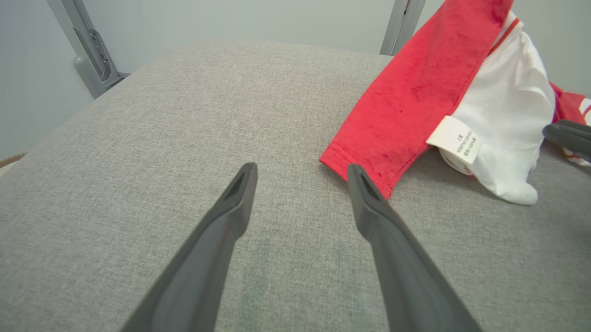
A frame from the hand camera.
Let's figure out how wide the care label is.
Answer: Roughly 3.0 cm.
